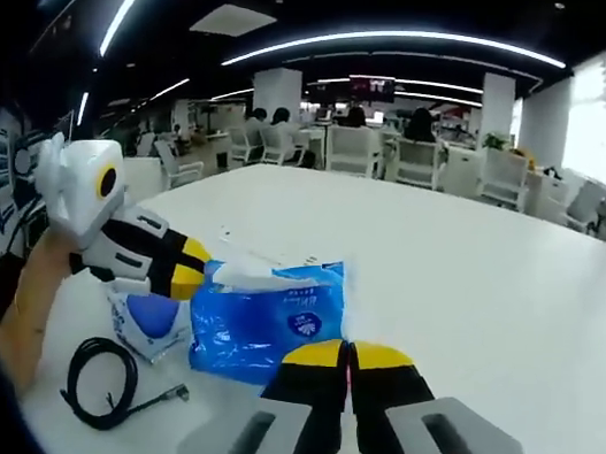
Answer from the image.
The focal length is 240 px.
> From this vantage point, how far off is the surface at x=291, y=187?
~797 millimeters.
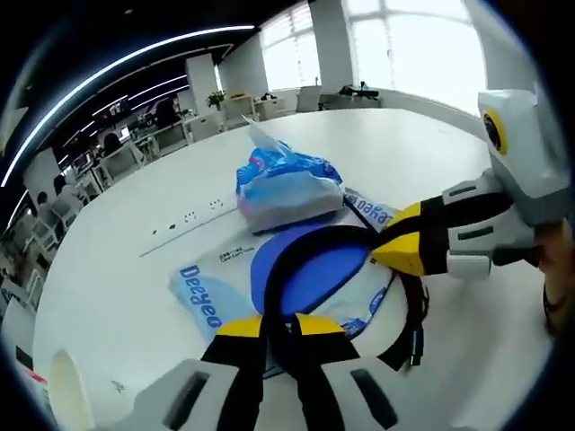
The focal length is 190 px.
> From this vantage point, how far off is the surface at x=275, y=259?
~157 millimeters.
